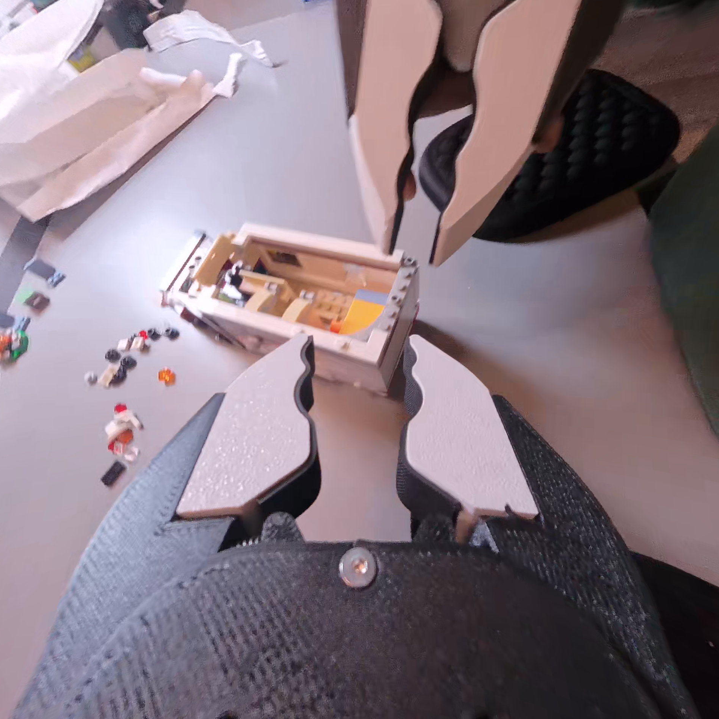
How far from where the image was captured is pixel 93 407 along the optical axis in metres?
0.24

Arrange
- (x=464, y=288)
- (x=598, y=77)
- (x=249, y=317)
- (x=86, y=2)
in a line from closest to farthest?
(x=249, y=317) < (x=464, y=288) < (x=598, y=77) < (x=86, y=2)

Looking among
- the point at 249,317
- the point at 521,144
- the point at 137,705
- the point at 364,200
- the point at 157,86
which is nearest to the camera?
the point at 137,705

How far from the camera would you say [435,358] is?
0.11m

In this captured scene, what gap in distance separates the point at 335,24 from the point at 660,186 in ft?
1.44

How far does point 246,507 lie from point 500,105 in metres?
0.15

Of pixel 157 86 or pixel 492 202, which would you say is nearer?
pixel 492 202

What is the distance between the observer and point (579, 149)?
226mm

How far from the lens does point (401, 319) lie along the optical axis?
0.16 m

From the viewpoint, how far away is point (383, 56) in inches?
4.34

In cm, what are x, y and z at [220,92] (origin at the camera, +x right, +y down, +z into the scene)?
(-17.2, -33.0, 37.6)

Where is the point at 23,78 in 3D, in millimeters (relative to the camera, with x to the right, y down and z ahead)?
(-313, -262, 283)

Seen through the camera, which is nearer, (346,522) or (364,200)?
(364,200)

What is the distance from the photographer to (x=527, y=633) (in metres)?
0.04

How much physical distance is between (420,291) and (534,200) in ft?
0.33

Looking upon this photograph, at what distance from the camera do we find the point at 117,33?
525mm

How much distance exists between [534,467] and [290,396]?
0.07 metres

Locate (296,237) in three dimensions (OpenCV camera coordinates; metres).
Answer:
(-0.038, -0.072, 0.179)

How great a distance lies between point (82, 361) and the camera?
0.852 ft

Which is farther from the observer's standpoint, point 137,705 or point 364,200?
point 364,200

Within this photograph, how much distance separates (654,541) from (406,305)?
0.560ft

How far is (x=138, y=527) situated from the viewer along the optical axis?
59mm

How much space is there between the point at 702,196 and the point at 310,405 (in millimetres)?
231
